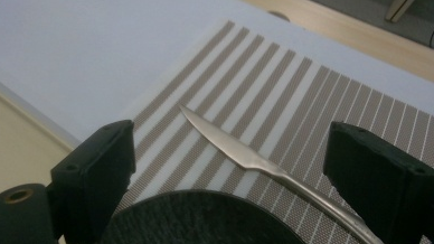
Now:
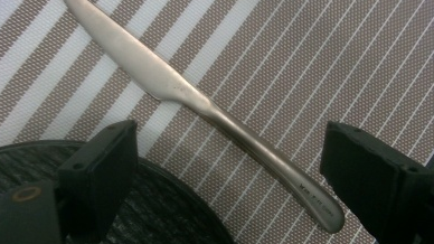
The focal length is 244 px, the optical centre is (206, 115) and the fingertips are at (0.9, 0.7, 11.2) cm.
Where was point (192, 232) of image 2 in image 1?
out of view
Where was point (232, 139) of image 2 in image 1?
[297, 193]
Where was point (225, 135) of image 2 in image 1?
[291, 190]
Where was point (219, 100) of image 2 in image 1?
[283, 168]
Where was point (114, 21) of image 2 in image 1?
[214, 125]
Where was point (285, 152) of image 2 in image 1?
[336, 202]
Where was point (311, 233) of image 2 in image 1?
out of view
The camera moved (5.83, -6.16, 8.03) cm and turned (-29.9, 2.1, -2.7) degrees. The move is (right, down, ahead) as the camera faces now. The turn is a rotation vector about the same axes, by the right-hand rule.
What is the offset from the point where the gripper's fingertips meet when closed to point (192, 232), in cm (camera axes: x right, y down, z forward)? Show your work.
In image 1: out of view, so can't triangulate
Depth ≈ 13.4 cm
Right of the camera = (x - centre x) × depth / focal length = (192 - 206) × 13.4 / 244 = -0.8 cm
Down from the camera = (y - centre y) × depth / focal length = (232 - 115) × 13.4 / 244 = 6.4 cm
Offset = (right, down, depth) - fingertips = (-0.8, 6.4, 13.4) - (0.9, 0.7, 11.2) = (-1.7, 5.7, 2.2) cm
If I closed now, would that point be between the fingertips? no
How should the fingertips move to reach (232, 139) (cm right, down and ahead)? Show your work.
In image 1: (297, 193)
Lens distortion: small
Without the rotation = (297, 193) rotated by (29.9, -2.1, 2.7) degrees = (284, 66)
Disparity in y = 66 - 139 = -73 px
Pixels from centre = 66 - 115 = -49 px
Depth = (focal length × move down - pixels from centre × move ahead) / disparity = (244 × (-6.16) - (-49) × 8.03) / (-73) = (-1503.04 - (-393.47)) / (-73) = -1109.57 / (-73) = 15.2 cm
Right of the camera = (x - centre x) × depth / focal length = (232 - 206) × 15.2 / 244 = 1.6 cm
Down from the camera = (y - centre y) × depth / focal length = (139 - 115) × 15.2 / 244 = 1.5 cm
Offset = (right, down, depth) - fingertips = (1.6, 1.5, 15.2) - (0.9, 0.7, 11.2) = (0.7, 0.8, 4.0) cm
If I closed now, would that point be between the fingertips? no
